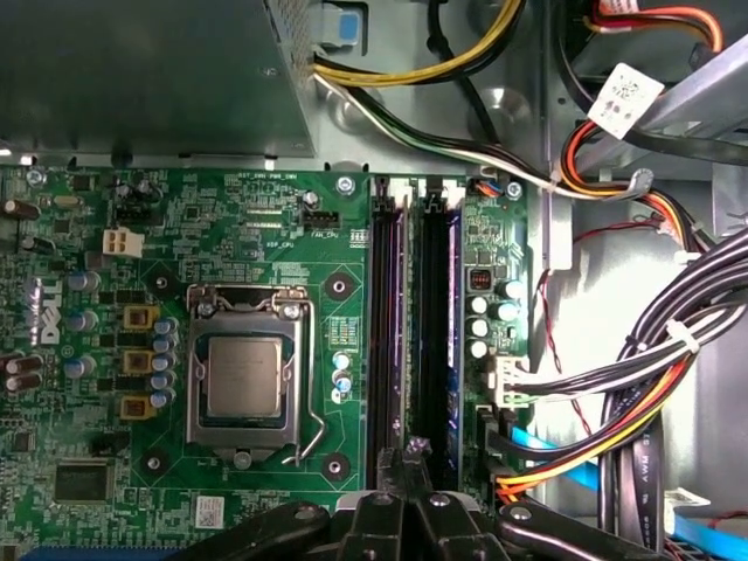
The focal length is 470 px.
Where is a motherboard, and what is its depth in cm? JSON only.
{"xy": [258, 223], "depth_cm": 19.8}
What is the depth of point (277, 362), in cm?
19.0
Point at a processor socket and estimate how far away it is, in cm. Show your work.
Pixel: (247, 374)
Opposite edges: (244, 337), (244, 417)
Span in the image = 417 − 337 = 80 px
True span ≈ 3.3 cm
Distance from the camera = focal length × true span ÷ span in the image = 470 × 3.3 ÷ 80 = 19.4 cm
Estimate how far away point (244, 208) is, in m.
0.199
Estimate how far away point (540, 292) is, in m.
0.207
